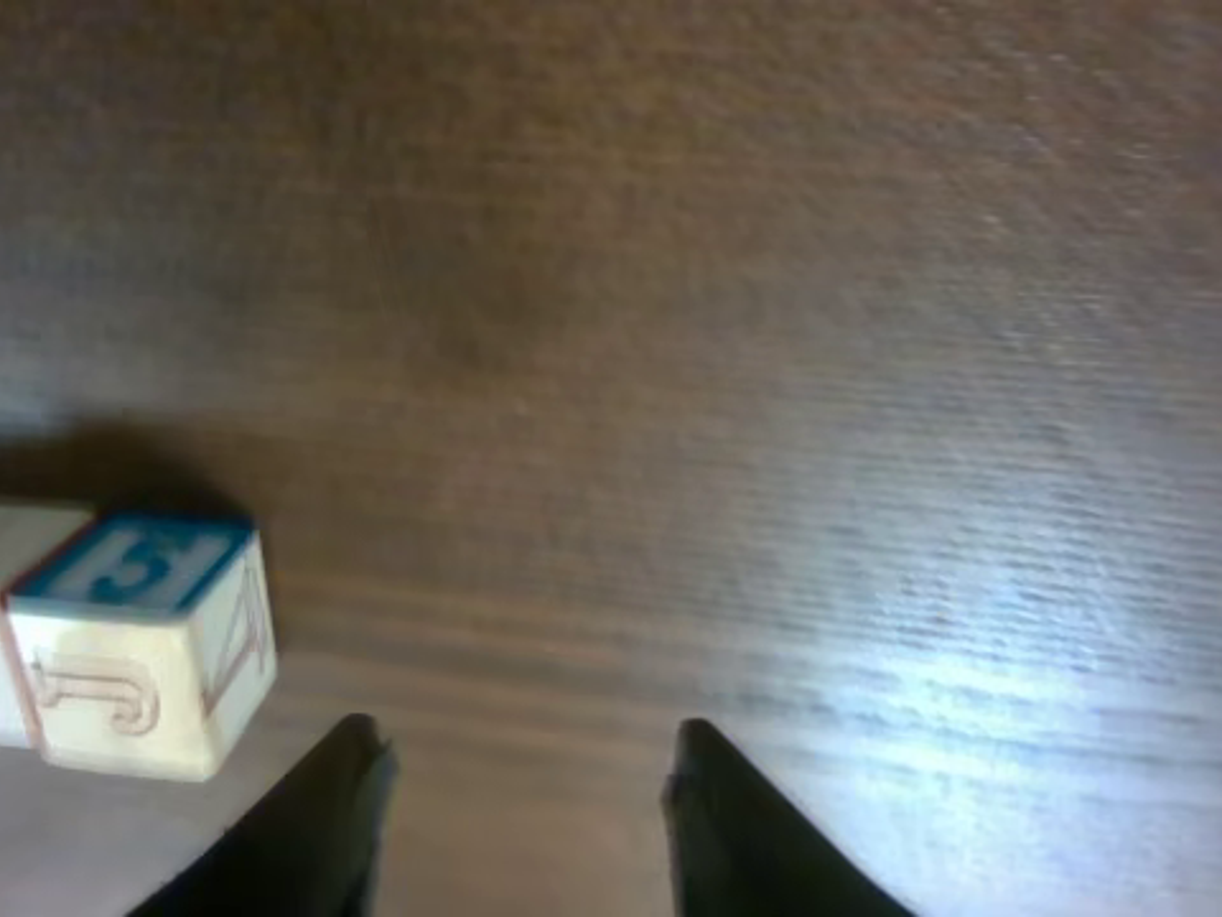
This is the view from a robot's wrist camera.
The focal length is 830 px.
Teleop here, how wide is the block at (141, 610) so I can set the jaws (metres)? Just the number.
0.041
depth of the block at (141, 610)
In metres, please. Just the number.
0.123
